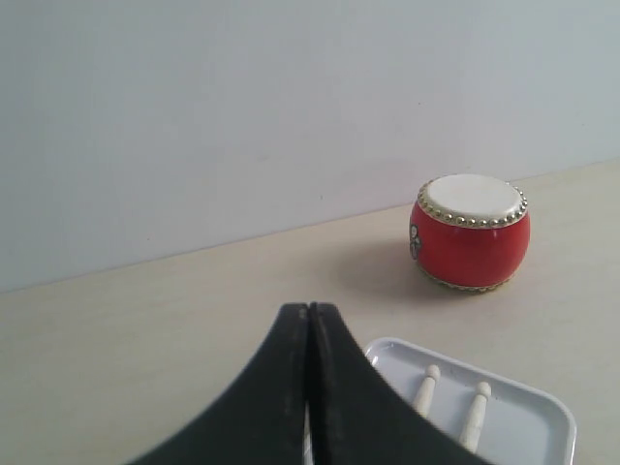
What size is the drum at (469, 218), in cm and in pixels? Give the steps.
Actual size ≈ 14.4 cm
Endpoints: (469, 174), (469, 289)
Size in pixels = 289 − 174 = 115 px
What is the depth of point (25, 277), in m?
0.64
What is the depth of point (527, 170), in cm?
81.8
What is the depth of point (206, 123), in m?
0.61
